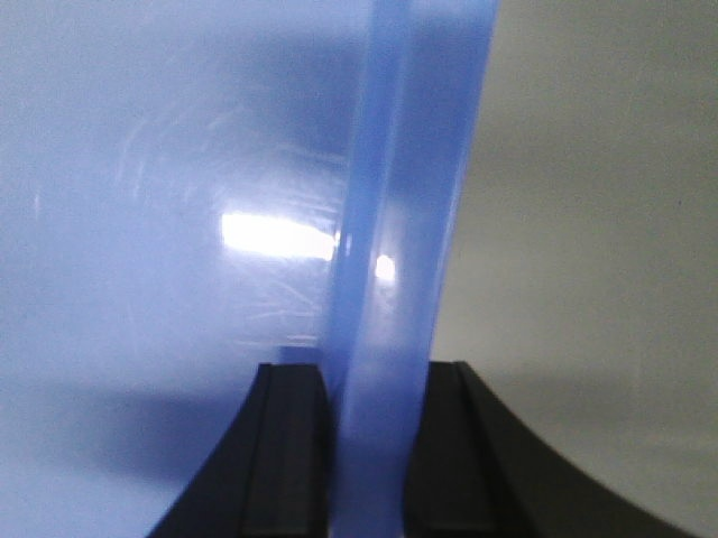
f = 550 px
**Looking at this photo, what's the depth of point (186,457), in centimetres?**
14.5 cm

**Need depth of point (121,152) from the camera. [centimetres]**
13.6 cm

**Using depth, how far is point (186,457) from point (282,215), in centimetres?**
6.8 cm

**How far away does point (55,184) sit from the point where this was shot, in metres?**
0.136 m

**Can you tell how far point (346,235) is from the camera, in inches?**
5.5 in

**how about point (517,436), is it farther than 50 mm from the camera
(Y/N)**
Y

